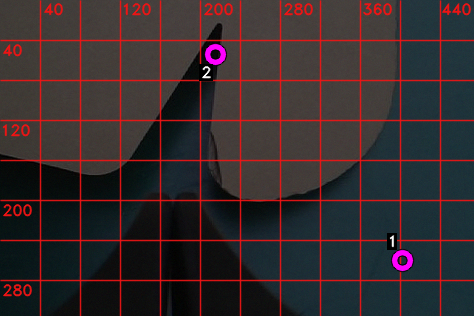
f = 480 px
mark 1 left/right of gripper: right
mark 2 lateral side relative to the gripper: right
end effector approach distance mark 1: 8.0cm
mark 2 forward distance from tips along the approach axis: 16.5cm
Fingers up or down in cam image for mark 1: down
